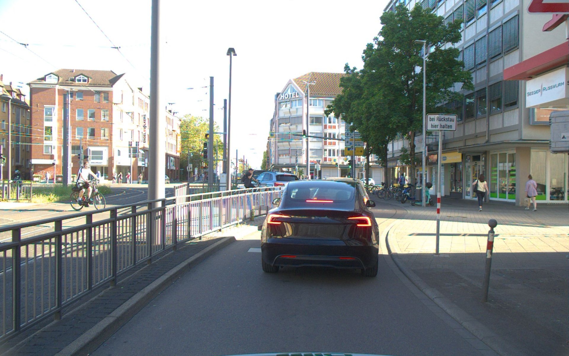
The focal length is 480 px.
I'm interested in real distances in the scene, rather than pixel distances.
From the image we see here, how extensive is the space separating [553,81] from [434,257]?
369 cm

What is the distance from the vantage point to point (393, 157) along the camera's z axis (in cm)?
4382

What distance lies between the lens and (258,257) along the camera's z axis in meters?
8.99

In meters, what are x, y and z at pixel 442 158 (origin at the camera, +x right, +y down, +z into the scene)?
(10.45, -1.10, 32.74)

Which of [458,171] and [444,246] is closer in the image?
[444,246]

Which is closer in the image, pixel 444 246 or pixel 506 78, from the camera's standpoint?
pixel 506 78

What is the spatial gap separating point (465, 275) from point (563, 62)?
3.94 meters

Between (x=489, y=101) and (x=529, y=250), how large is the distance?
2155 centimetres

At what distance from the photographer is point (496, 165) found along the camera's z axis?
29.3 metres

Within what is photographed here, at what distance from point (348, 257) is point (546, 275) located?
315cm

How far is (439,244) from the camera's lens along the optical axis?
1016 centimetres

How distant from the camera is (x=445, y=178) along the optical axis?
36.4 m

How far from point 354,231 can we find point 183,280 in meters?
2.58

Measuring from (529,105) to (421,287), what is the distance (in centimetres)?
463

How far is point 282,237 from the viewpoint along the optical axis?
690 centimetres

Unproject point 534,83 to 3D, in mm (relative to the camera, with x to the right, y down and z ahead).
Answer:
(4672, -1666, 9120)

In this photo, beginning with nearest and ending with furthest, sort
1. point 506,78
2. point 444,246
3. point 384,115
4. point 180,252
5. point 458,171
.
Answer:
point 180,252 < point 506,78 < point 444,246 < point 384,115 < point 458,171

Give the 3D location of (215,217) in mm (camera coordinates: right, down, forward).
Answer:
(-1714, 950, 11153)

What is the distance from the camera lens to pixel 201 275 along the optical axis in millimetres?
7346

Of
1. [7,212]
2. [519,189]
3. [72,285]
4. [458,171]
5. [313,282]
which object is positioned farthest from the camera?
[458,171]

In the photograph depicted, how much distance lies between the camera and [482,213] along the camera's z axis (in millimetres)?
20501

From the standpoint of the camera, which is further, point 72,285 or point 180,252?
point 180,252

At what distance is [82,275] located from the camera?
16.4 ft
